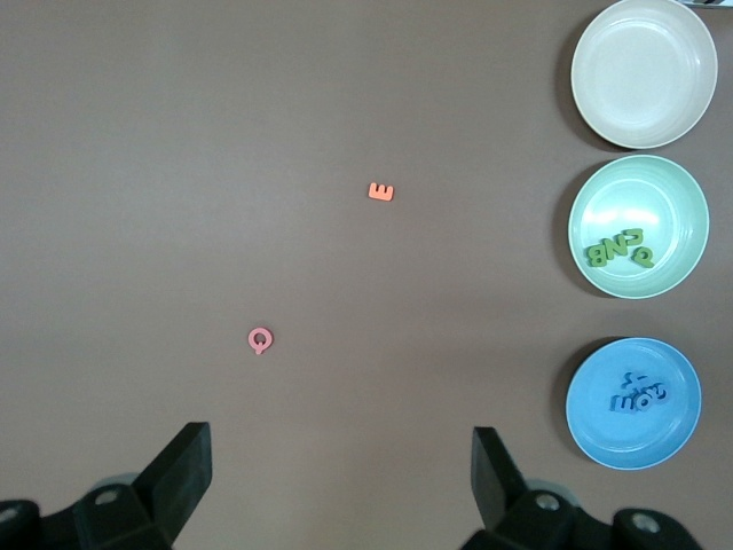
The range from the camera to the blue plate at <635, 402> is 65.0 cm.
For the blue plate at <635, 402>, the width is 19.7 cm.
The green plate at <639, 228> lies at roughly 62.4 cm from the camera.
